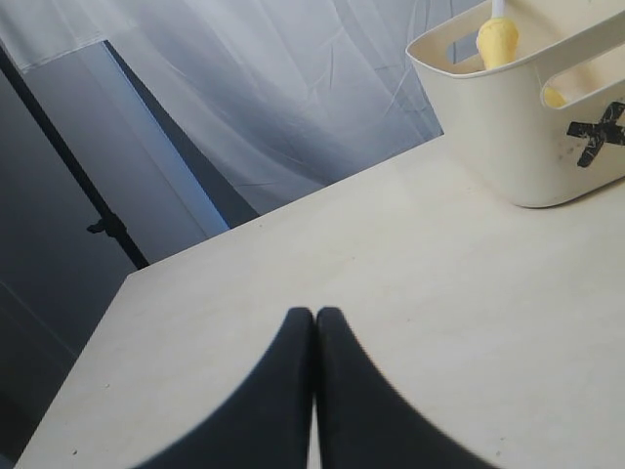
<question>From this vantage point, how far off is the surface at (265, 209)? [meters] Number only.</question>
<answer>1.025</answer>
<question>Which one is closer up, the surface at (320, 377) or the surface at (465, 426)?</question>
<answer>surface at (320, 377)</answer>
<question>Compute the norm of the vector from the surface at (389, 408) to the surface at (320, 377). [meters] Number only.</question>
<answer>0.020</answer>
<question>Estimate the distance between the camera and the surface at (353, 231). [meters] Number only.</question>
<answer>0.566</answer>
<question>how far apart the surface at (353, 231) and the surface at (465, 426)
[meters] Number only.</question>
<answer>0.288</answer>
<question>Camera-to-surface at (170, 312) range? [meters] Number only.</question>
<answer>0.600</answer>
